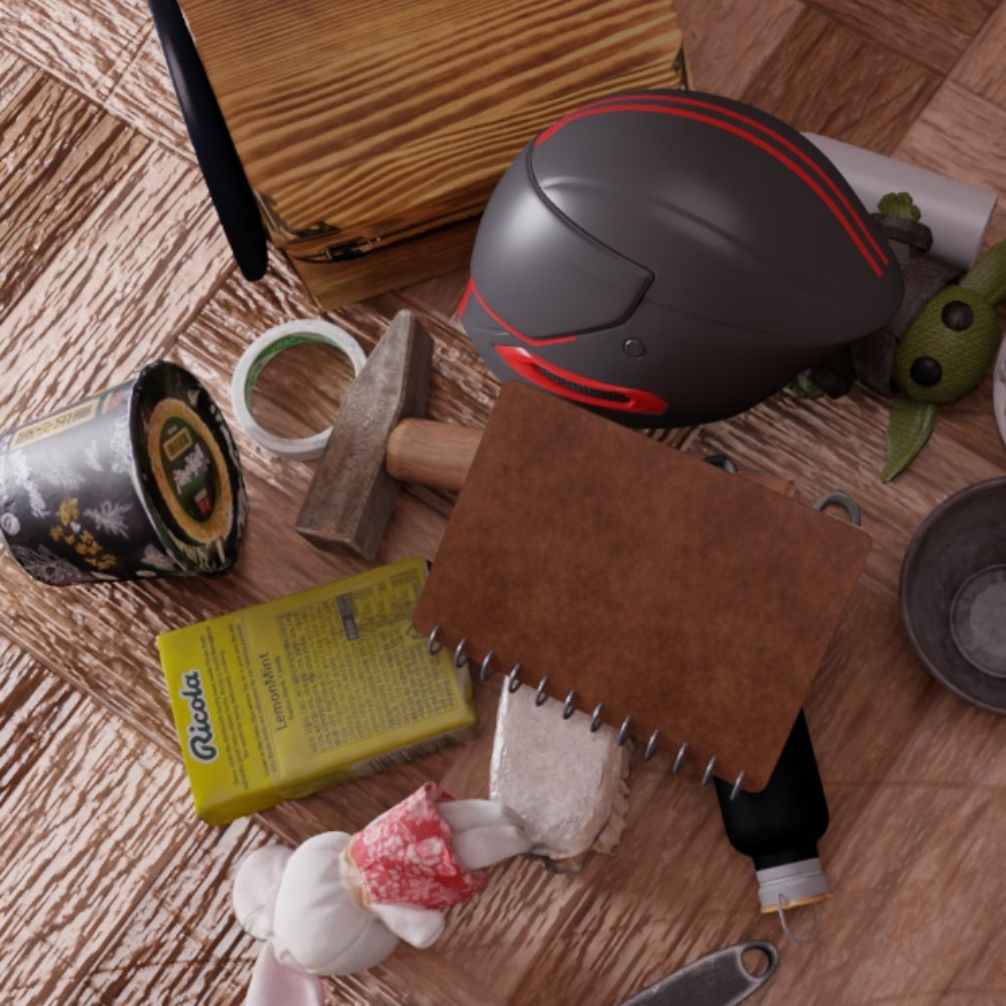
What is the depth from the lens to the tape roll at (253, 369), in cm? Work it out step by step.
Edges: (324, 320), (262, 449)
True span across the view ≈ 9.5 cm
Apparent span = √((324 - 262)² + (449 - 320)²) = 143 px
Focal length ≈ 1480 px
Depth = focal length · true span / apparent span = 1480 · 9.5 / 143 = 98.3 cm
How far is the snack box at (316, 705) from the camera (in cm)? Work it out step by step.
Edges: (181, 754), (461, 668)
True span across the view ≈ 18.1 cm
Apparent span = √((461 - 181)² + (754 - 668)²) = 293 px
Depth = focal length · true span / apparent span = 1480 · 18.1 / 293 = 91.4 cm
